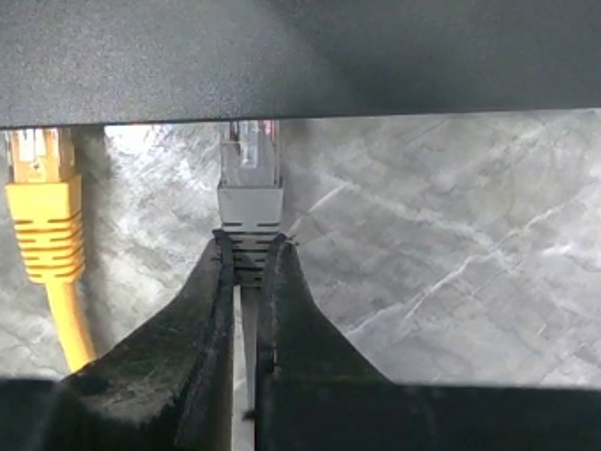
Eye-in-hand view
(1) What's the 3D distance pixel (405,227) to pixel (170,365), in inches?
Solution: 3.4
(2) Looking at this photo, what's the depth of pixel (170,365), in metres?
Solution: 0.082
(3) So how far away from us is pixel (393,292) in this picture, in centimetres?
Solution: 16.2
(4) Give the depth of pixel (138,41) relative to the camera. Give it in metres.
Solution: 0.122
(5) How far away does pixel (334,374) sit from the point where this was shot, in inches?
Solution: 3.2
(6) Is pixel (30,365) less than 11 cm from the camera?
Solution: nope
